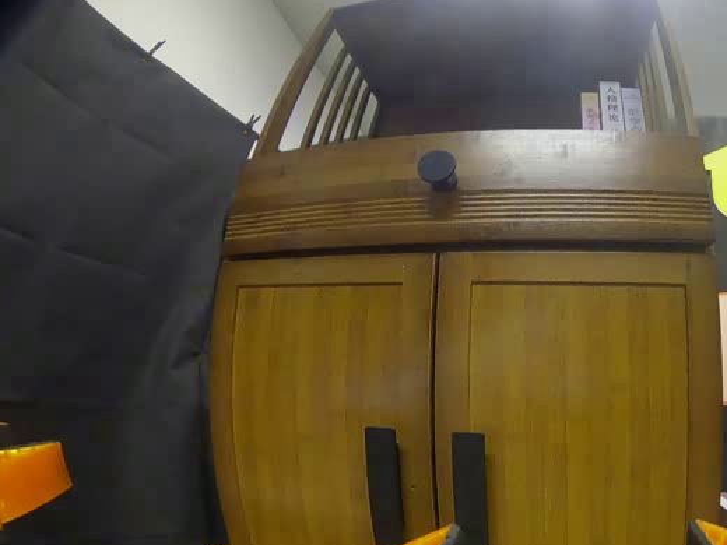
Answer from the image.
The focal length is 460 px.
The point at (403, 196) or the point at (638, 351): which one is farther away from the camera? The point at (403, 196), I'd say.
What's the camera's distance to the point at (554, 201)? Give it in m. About 0.41 m from the camera.
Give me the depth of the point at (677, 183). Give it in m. Its depth is about 0.36 m.
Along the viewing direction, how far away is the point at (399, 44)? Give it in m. The point at (399, 44) sits about 0.77 m away.
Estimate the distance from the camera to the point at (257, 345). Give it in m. Its depth is about 0.48 m.
